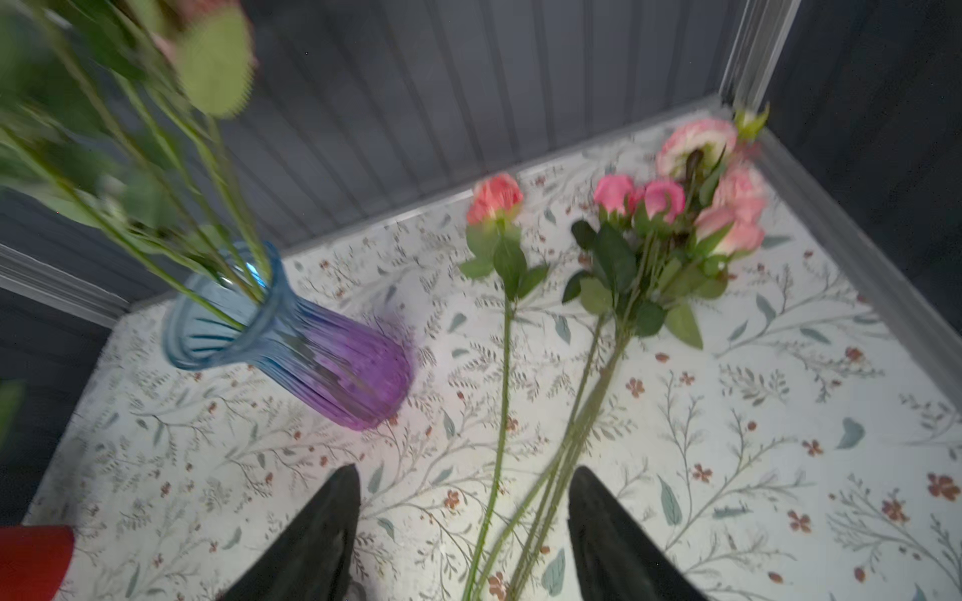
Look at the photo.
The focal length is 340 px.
An arm moving in from the image's right side grabs the first object it reaches horizontally. Which is it, the deep pink rose at (499, 195) or the blue-to-purple vase at (335, 361)?
the deep pink rose
Which side of centre would the blue-to-purple vase at (335, 361) appear on in a copy of this photo wrongly mirrored left-to-right twice, right or left?
left
